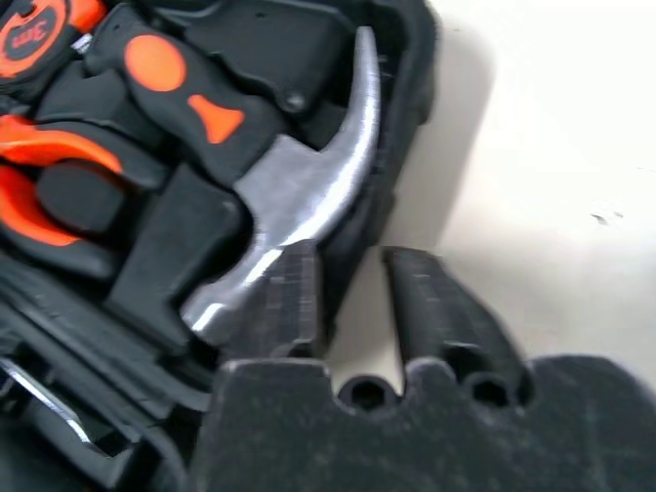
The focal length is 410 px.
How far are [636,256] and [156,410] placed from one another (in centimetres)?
13.9

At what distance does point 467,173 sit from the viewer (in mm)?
128

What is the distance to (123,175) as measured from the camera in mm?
140

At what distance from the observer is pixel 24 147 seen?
0.156 metres

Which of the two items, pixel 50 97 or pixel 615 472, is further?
pixel 50 97

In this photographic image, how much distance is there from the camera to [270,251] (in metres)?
0.117

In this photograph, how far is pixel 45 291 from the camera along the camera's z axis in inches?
5.37

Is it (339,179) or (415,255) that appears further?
(339,179)

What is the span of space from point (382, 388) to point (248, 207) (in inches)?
3.27

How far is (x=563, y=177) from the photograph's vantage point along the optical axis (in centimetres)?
11.9

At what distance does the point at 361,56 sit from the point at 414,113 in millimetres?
23

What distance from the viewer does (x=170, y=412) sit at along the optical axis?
114 mm

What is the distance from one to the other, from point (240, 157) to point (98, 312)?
67 millimetres

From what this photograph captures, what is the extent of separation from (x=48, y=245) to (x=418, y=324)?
134 millimetres

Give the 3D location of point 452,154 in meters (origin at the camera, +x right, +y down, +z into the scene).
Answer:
(0.041, -0.028, 0.131)

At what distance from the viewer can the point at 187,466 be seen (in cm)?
10.6

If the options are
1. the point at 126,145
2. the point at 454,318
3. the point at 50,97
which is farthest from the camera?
the point at 50,97

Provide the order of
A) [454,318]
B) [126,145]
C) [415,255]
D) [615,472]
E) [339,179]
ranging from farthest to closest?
[126,145] → [339,179] → [415,255] → [454,318] → [615,472]

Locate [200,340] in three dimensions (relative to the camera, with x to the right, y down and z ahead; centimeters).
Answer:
(-3.8, 3.0, 12.4)

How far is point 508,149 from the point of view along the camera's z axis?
4.92 inches

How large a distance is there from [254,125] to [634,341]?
0.124 metres

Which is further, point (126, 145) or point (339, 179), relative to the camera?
point (126, 145)

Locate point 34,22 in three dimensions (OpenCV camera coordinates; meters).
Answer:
(-0.134, -0.101, 0.185)
